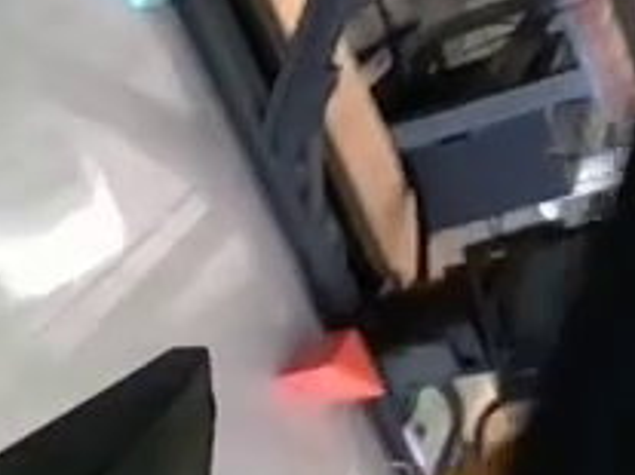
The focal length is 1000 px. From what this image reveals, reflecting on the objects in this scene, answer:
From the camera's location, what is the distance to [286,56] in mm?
499

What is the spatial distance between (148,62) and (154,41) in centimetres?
1.4

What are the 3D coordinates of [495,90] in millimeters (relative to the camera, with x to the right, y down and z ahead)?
(361, -298, 2004)

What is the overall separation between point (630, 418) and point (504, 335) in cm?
43.5

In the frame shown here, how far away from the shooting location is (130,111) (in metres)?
0.457

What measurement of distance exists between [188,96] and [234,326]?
11.7cm

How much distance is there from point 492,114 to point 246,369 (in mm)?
1587

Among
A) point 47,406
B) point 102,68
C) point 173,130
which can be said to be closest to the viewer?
point 47,406

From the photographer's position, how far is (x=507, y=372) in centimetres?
51.5

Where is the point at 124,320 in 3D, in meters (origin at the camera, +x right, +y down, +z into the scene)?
(-0.080, 0.034, 0.418)

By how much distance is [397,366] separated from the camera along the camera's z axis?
0.543 m

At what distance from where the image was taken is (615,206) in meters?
0.100

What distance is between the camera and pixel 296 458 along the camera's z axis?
1.646 ft

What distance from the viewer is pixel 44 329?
37.8 cm

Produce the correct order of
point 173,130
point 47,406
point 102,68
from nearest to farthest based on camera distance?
1. point 47,406
2. point 102,68
3. point 173,130

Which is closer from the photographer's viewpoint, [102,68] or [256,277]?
[102,68]

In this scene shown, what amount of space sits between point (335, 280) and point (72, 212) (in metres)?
0.183

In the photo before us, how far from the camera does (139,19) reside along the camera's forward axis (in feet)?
1.584

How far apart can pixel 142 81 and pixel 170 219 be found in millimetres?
67

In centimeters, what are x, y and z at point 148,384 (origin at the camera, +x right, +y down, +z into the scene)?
(-1.5, 1.4, 9.3)

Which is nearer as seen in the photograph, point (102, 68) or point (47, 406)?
point (47, 406)

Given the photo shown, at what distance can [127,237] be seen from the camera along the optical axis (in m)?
0.435

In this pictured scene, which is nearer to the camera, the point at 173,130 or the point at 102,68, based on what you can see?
the point at 102,68
